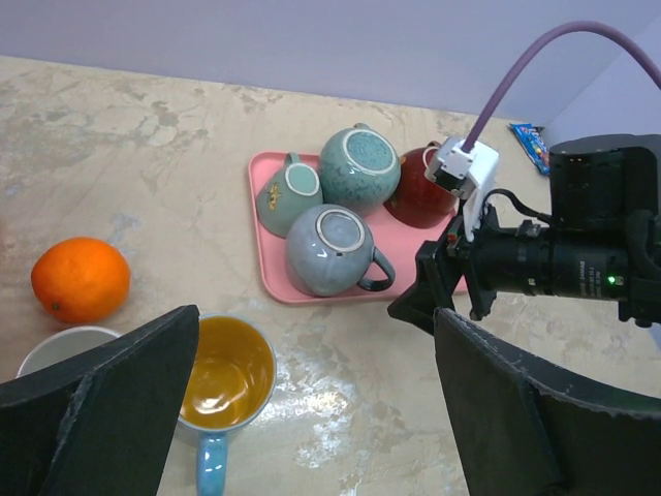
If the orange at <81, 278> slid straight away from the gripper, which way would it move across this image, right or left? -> left
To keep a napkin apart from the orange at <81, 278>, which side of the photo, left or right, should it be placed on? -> right
